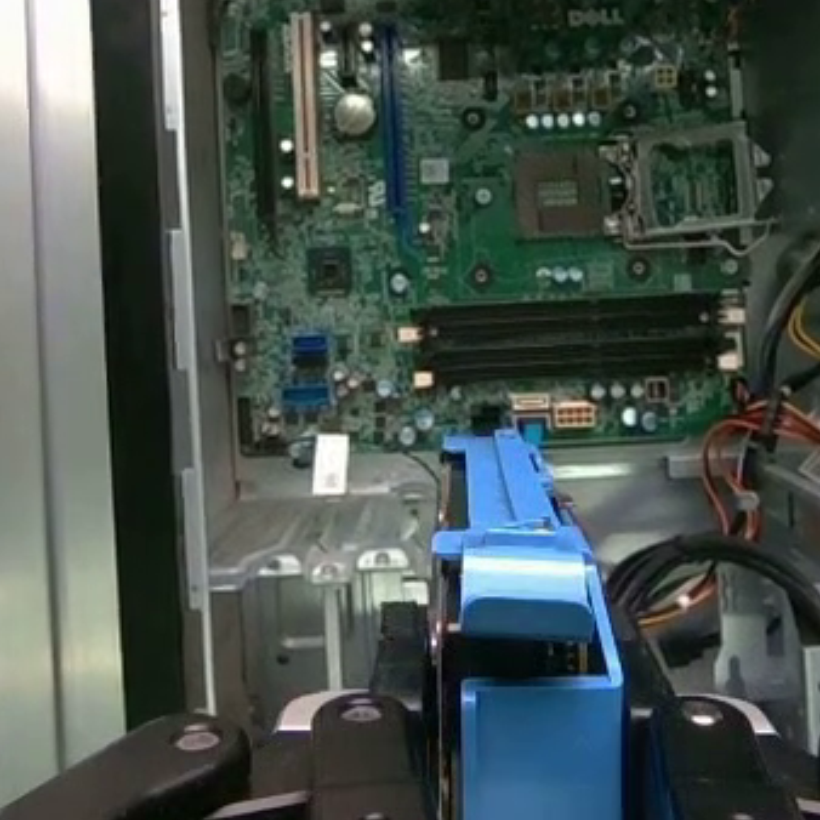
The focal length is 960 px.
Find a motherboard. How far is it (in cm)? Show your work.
Pixel: (491, 185)
Opposite edges: (226, 205), (757, 180)
Size in pixels = sqrt((757 - 226)**2 + (205 - 180)**2) = 532 px
Real size ~ 24.6 cm
Depth = focal length * real size / size in pixels = 960 * 24.6 / 532 = 44.4 cm
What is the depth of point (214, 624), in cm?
30.9
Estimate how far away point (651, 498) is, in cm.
46.6
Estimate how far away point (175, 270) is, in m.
0.305
